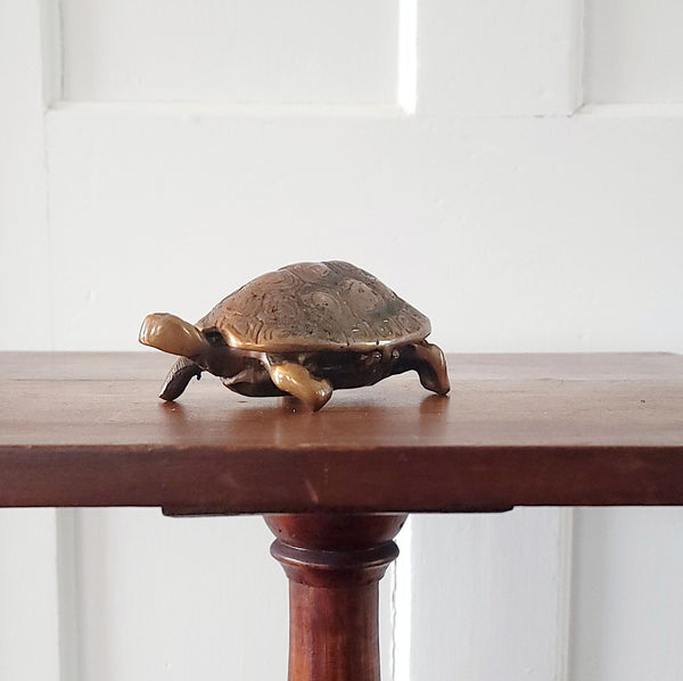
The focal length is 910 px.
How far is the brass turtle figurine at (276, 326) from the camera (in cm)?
43.6
